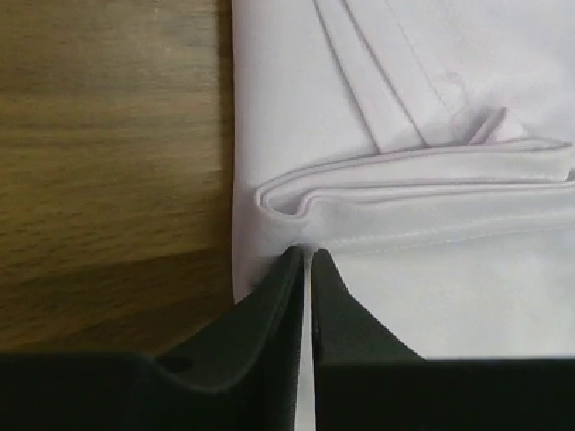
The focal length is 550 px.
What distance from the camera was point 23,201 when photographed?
0.393ft

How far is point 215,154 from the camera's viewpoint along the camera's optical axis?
0.139 meters

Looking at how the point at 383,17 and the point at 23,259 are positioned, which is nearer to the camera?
the point at 23,259

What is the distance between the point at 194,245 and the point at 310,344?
2.51 inches

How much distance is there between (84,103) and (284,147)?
49 millimetres

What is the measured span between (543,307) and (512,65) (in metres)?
0.097

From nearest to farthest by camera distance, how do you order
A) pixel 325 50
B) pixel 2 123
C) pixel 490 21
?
pixel 2 123 → pixel 325 50 → pixel 490 21

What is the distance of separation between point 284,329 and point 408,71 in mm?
95

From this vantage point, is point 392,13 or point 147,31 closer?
point 147,31

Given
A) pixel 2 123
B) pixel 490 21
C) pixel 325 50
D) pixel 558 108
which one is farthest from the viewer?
pixel 558 108

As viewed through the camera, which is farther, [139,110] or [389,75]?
[389,75]

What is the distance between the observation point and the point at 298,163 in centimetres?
14.7

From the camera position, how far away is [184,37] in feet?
0.420

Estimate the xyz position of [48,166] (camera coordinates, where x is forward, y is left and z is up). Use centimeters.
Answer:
(12.1, 5.0, 1.1)

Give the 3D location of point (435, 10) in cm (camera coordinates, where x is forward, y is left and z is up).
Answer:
(15.7, -4.4, 6.0)

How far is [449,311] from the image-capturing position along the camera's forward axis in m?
0.186

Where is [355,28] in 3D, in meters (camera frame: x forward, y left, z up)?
(0.147, -0.018, 0.050)

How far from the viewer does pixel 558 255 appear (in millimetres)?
210

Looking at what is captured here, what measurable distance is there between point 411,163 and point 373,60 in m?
0.032

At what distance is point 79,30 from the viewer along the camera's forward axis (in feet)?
0.384

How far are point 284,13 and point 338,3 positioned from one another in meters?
0.016

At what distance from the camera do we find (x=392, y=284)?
17.1cm

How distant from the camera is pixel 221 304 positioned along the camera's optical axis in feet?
0.490
